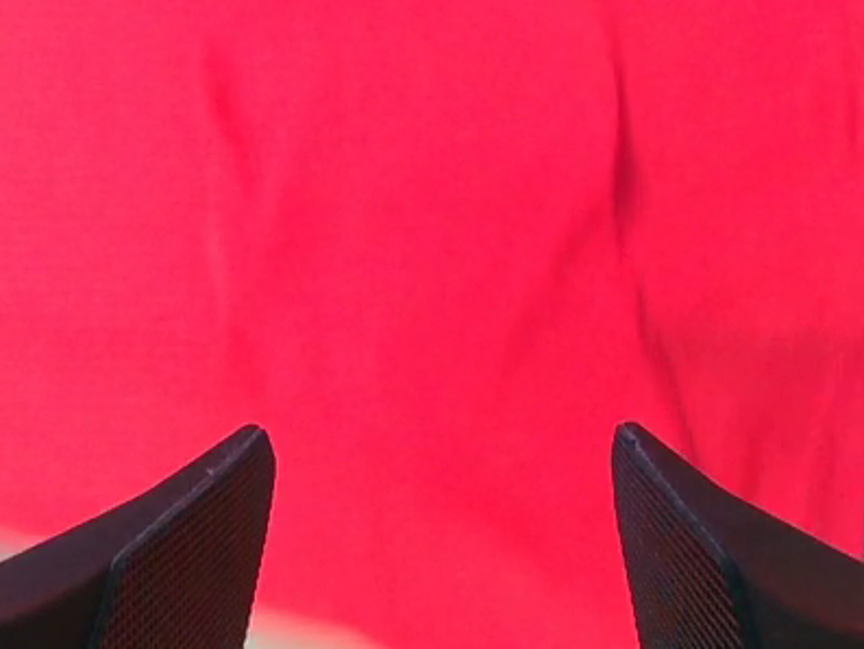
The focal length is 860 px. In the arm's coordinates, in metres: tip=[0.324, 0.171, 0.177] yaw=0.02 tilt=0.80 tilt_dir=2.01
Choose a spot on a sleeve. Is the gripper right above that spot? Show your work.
Sleeve: pixel (778, 207)
Spot straight below the gripper: (628, 320)
Error right in the picture ~ 0.047 m
Error up in the picture ~ 0.039 m
Picture right, in the arm's axes = (cos(yaw), sin(yaw)) = (cos(0.02), sin(0.02)) = (1.000, 0.020)
Picture up, in the arm's axes = (-sin(yaw), cos(yaw)) = (-0.020, 1.000)
Move = error right * picture right + error up * picture up = 0.047 * (1.000, 0.020) + 0.039 * (-0.020, 1.000) = (0.046, 0.040) m
Target = tip + move = (0.324, 0.171) + (0.046, 0.040) = (0.370, 0.211) m
Distance to move = sqrt(0.046**2 + 0.040**2) = 0.061 m
Lined up (within 0.02 m)? 0.061 >= 0.02, so no
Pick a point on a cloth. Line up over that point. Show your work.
Cloth: pixel (434, 142)
Spot straight below the gripper: (628, 320)
Error right in the picture ~ -0.072 m
Error up in the picture ~ 0.062 m
Picture right, in the arm's axes = (cos(yaw), sin(yaw)) = (cos(0.02), sin(0.02)) = (1.000, 0.020)
Picture up, in the arm's axes = (-sin(yaw), cos(yaw)) = (-0.020, 1.000)
Move = error right * picture right + error up * picture up = -0.072 * (1.000, 0.020) + 0.062 * (-0.020, 1.000) = (-0.073, 0.061) m
Target = tip + move = (0.324, 0.171) + (-0.073, 0.061) = (0.251, 0.232) m
Distance to move = sqrt((-0.073)**2 + 0.061**2) = 0.095 m
Lined up before the move (within 0.02 m)? 0.095 >= 0.02, so no
